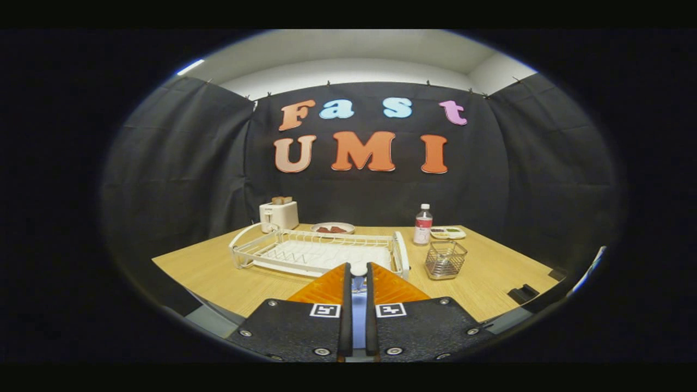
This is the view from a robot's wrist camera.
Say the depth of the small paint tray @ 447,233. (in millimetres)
696 millimetres, roughly.
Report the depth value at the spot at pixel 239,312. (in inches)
Around 8.1 inches.
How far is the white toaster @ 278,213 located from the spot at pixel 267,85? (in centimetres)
It comes to 120.8 centimetres.
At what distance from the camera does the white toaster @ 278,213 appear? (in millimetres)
Somewhere near 672 millimetres.
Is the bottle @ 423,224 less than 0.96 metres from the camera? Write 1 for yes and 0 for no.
1
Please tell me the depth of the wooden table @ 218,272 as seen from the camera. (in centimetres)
Approximately 33.6 centimetres.
